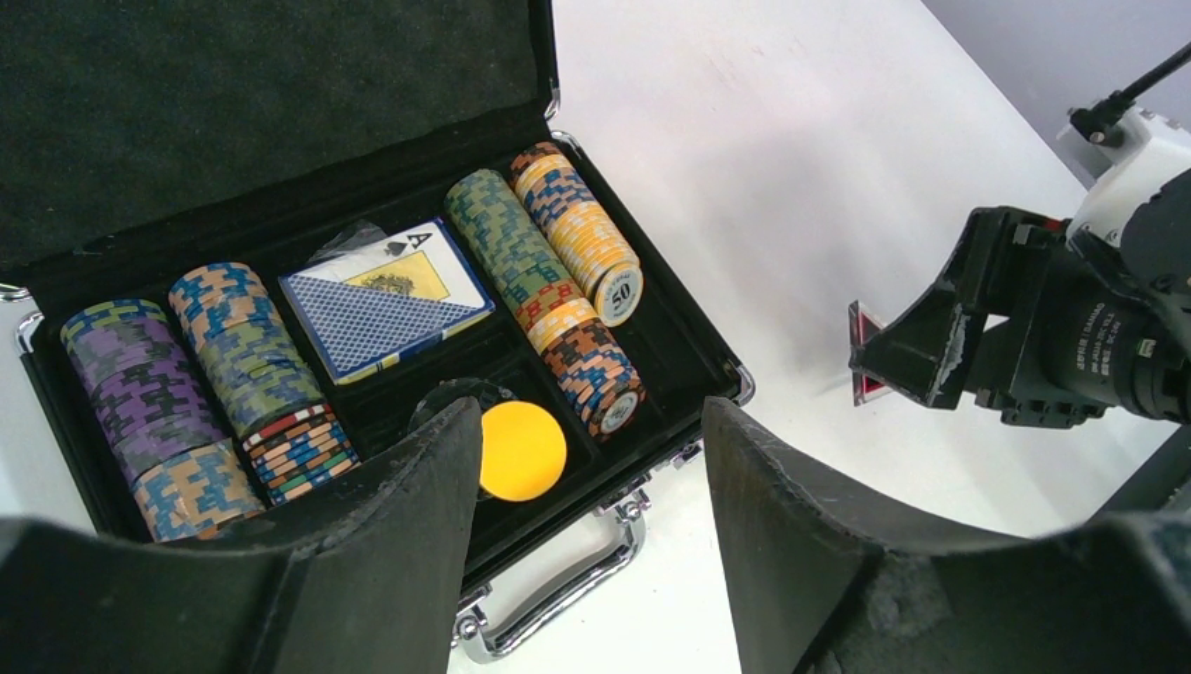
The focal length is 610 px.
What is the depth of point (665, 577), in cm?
32.6
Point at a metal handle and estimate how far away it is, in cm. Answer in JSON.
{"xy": [489, 645], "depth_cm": 28.4}
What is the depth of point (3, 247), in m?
0.26
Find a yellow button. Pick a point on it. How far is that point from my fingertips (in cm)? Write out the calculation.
Where the fingertips would meet: pixel (592, 411), depth ~ 14.9 cm
Yellow button: pixel (523, 462), depth ~ 30.0 cm
Forward = object depth - fingertip depth = 30.0 - 14.9 = 15.1 cm
Right of the fingertips ~ -3.6 cm
Down from the fingertips ~ 4.4 cm
Distance = sqrt(forward**2 + right**2 + down**2) = sqrt(15.1**2 + (-3.6)**2 + 4.4**2) = 16.1 cm
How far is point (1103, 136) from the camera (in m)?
0.27
